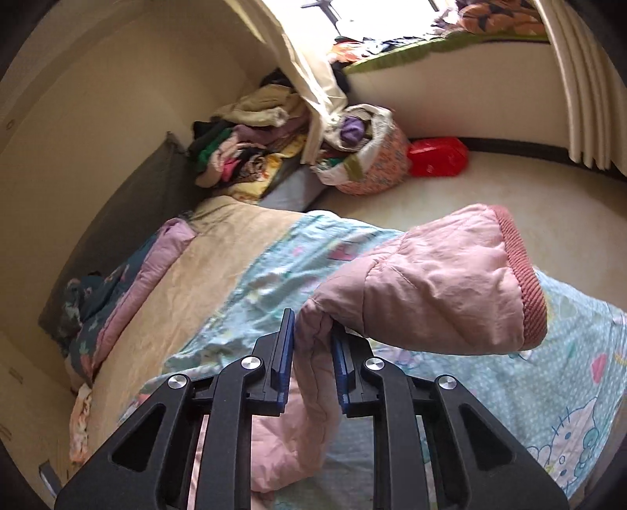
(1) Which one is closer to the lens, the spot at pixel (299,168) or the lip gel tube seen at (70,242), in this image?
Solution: lip gel tube not found
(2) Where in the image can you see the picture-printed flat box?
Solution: not found
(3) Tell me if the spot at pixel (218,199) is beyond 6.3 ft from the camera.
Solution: no
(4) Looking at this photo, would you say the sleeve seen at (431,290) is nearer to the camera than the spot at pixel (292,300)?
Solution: yes
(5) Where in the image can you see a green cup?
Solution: no green cup visible
